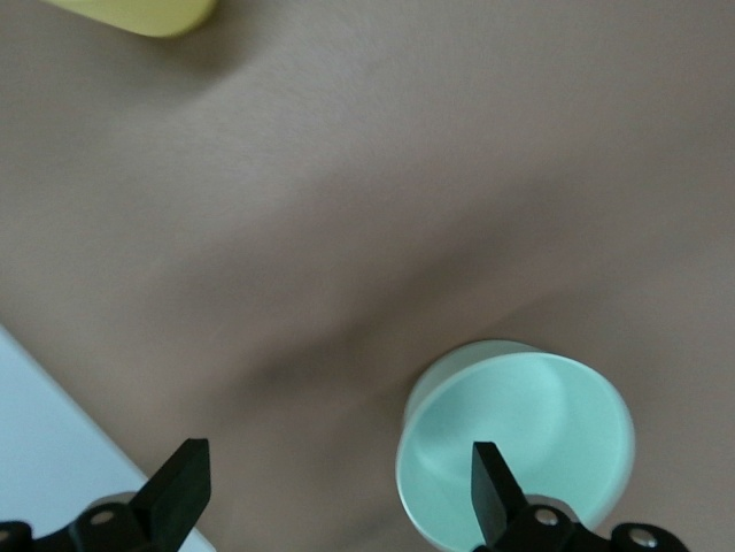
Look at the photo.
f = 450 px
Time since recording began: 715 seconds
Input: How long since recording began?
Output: 715 seconds
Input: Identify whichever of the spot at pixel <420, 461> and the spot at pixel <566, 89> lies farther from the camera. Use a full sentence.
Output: From the camera's viewpoint, the farther of the spot at pixel <420, 461> and the spot at pixel <566, 89> is the spot at pixel <420, 461>.
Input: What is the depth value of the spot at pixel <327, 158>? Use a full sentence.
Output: Measured from the camera, the spot at pixel <327, 158> is 22.0 cm away.
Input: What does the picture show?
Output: A black two-fingered gripper is above a brownish-grey surface with a mint-green cup or bowl, part of a yellow object and a flat pale blue item.
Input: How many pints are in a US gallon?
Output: There are 8 US pints in a US gallon.
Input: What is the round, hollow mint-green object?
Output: It looks like an open cup or small bowl.
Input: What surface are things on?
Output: They are on a plain brownish-grey surface.
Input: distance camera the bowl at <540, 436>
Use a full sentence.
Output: From the lens, the bowl at <540, 436> is about 27.3 cm away.
